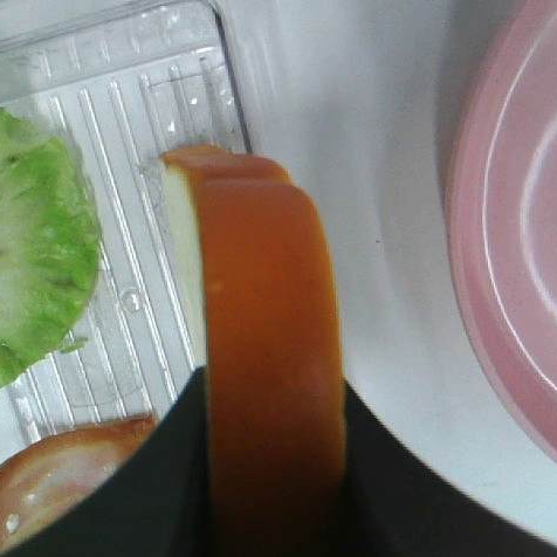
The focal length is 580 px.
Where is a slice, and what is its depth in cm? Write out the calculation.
Position in the image: (246, 231)
Opposite edges: (208, 359), (339, 340)
Span in pixels = √((339 - 208)² + (359 - 340)²) = 132 px
True span ≈ 1.9 cm
Distance = focal length · true span / span in pixels = 580 · 1.9 / 132 = 8.3 cm
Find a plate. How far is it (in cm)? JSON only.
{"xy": [542, 196], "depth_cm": 18.6}
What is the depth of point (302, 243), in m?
0.086
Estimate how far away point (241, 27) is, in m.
0.191
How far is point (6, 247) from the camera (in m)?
0.205
